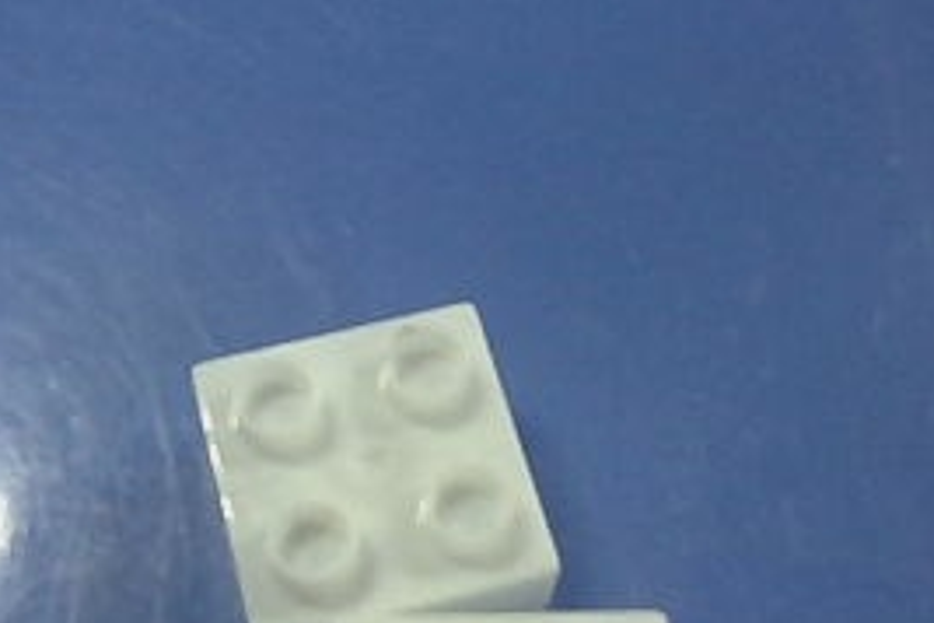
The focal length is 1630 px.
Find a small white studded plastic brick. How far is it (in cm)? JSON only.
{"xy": [369, 467], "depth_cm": 17.0}
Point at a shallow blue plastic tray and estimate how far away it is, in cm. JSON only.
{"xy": [900, 5], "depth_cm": 22.9}
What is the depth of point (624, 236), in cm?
20.8
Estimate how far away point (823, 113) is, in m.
0.219
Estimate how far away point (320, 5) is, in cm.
22.6
